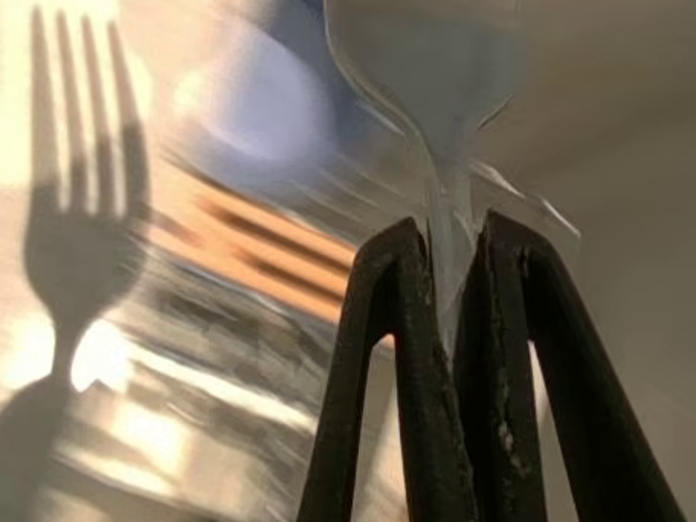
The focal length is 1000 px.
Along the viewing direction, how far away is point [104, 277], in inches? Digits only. 9
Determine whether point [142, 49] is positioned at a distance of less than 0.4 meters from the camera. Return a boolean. true
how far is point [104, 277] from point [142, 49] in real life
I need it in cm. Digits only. 6
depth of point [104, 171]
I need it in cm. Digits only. 23
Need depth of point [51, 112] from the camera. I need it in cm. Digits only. 22
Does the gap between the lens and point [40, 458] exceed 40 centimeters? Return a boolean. false
